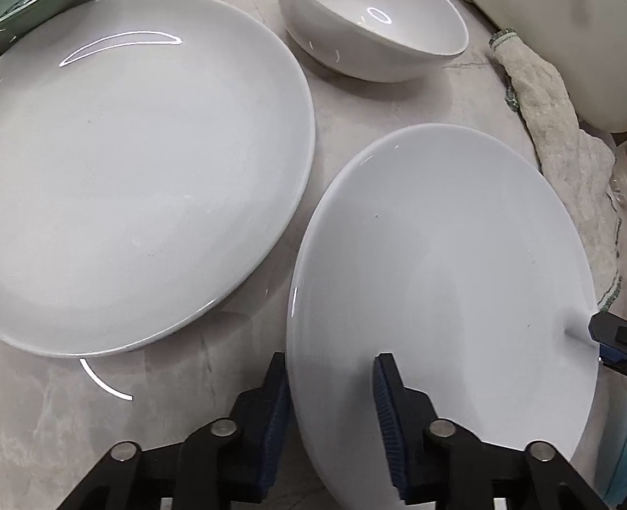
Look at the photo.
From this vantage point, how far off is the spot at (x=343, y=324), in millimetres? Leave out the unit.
111

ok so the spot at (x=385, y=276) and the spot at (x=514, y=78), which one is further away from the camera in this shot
spot at (x=514, y=78)

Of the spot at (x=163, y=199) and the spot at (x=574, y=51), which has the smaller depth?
spot at (x=163, y=199)

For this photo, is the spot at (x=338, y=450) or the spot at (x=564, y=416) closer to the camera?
spot at (x=338, y=450)

